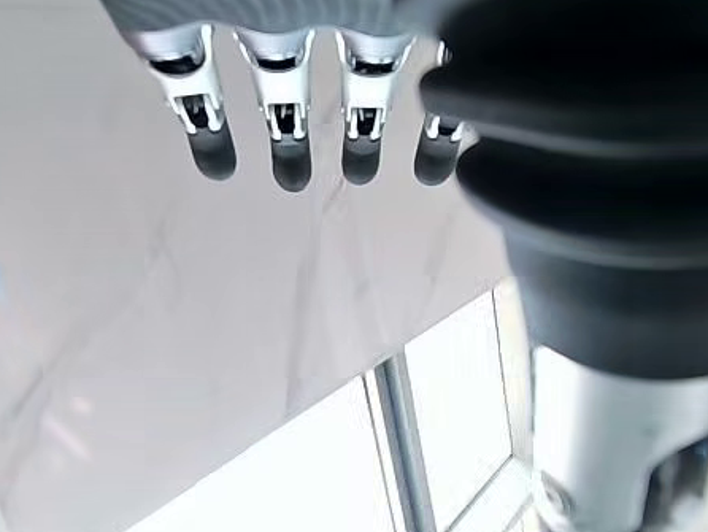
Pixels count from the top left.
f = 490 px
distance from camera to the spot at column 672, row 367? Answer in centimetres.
6.4 centimetres.
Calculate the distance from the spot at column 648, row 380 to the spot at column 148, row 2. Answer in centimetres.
10.3 centimetres.
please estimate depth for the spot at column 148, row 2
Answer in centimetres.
9.0 centimetres.
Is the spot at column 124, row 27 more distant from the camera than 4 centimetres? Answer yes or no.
Yes.
